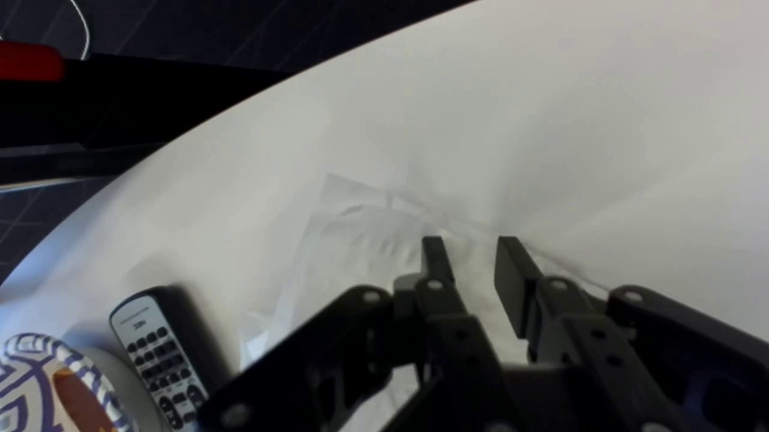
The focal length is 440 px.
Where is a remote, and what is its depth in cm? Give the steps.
Pixel: (158, 329)
Opposite edges: (141, 376), (209, 336)
Apparent size = √((209 − 141)² + (376 − 336)²) = 79 px
Physical size ≈ 4.3 cm
Distance from the camera = focal length × physical size / apparent size = 440 × 4.3 / 79 = 23.9 cm
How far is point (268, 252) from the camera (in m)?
0.229
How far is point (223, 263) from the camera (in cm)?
24.2
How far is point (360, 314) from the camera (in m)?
0.111
